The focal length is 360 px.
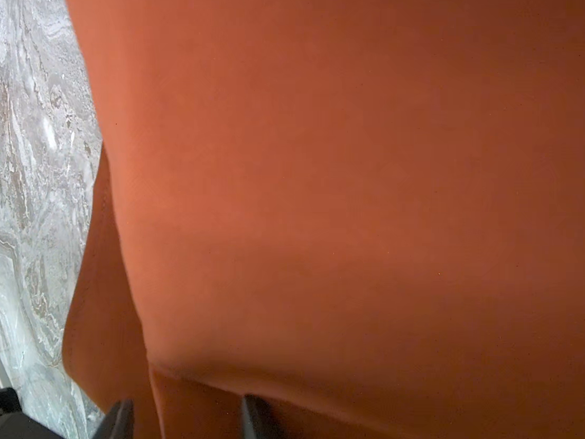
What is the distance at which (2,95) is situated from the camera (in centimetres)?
28.6

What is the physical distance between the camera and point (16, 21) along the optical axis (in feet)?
0.863

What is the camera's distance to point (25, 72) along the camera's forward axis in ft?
0.832

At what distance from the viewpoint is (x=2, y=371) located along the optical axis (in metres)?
0.310

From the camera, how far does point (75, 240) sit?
0.688 ft

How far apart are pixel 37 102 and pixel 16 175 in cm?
7.5

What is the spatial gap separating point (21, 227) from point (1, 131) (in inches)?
4.09

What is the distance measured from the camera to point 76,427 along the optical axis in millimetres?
217

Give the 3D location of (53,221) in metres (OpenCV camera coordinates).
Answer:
(-0.177, 0.001, 0.229)

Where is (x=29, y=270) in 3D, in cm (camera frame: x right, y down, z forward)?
(-22.2, 4.1, 25.7)

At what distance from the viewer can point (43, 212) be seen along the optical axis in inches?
9.43

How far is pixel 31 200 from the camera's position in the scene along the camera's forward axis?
0.824 feet

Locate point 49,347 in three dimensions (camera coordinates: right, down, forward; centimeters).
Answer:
(-18.9, 9.5, 23.9)

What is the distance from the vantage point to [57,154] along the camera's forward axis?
22.2cm
